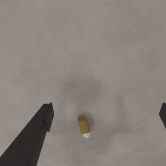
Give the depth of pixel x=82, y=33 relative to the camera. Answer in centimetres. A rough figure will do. Somewhere near 19 cm.
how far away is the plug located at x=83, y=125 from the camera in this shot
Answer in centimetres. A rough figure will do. 26 cm from the camera.
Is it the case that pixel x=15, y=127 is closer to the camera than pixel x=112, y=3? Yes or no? No.
